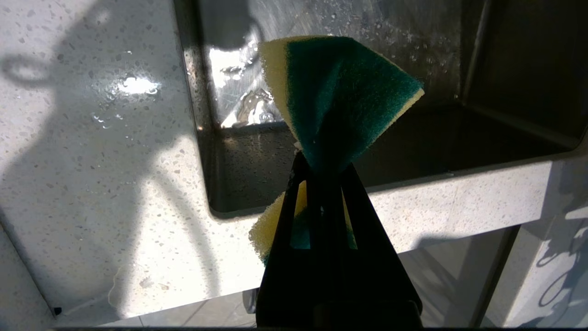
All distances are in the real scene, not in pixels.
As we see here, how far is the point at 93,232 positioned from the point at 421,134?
0.45 metres

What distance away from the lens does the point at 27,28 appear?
0.19 m

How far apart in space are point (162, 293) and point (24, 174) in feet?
0.54

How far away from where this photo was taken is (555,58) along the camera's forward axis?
43.0cm

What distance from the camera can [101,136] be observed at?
0.754ft

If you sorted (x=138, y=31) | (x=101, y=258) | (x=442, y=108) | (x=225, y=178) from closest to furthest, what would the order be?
(x=138, y=31) → (x=101, y=258) → (x=225, y=178) → (x=442, y=108)

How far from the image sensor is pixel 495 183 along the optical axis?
378 mm

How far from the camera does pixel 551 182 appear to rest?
1.361 feet

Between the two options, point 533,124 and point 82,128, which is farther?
point 533,124

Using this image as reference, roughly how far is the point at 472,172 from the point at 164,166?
0.35m

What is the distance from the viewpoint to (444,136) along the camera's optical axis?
0.46 m

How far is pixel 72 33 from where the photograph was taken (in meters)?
0.20

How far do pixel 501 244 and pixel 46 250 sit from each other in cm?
67.0

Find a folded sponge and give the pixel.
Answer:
[340, 92]

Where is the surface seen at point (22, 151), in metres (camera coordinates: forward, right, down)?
(0.221, -0.203, -0.014)

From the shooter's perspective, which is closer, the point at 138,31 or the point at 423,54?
the point at 138,31

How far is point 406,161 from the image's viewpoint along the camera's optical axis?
39.4 cm

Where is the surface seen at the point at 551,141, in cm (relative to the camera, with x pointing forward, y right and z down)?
(43.4, 37.9, -4.2)
